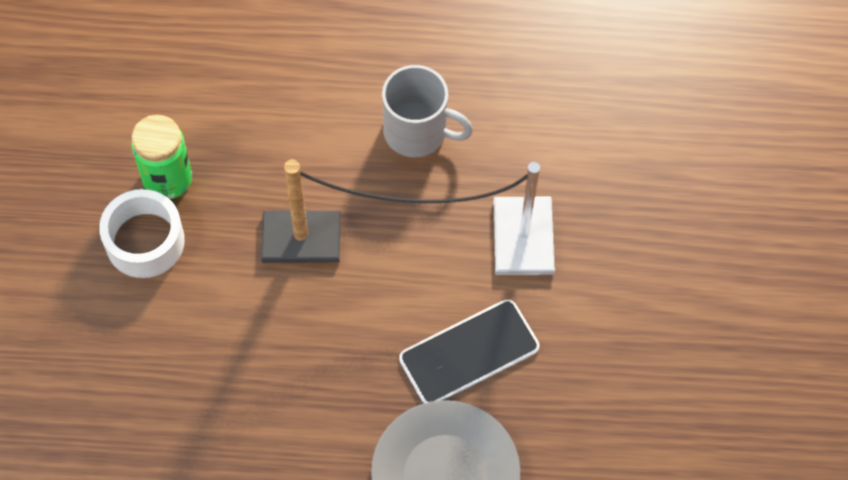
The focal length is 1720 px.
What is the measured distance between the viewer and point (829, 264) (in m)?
2.08

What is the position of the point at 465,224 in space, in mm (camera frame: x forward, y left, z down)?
(2102, -51, -19)

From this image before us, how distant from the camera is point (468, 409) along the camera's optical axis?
198.4 centimetres

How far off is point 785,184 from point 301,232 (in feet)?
1.97

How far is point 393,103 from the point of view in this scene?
2145 millimetres

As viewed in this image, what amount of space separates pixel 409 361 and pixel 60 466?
0.42m

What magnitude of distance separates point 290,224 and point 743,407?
58.1 cm

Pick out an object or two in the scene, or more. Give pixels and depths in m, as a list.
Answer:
- jar [161, 156]: 2.009 m

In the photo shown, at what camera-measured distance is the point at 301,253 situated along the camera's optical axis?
81.37 inches

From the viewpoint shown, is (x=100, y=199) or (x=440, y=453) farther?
(x=100, y=199)

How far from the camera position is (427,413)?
1984 millimetres

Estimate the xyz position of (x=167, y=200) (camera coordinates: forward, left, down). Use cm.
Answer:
(205.7, 30.7, -4.7)

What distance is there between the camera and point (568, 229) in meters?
2.10

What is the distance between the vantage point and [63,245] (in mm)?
2084

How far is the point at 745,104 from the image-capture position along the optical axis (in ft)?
7.14

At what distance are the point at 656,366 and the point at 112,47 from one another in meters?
0.80

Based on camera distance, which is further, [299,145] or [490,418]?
[299,145]
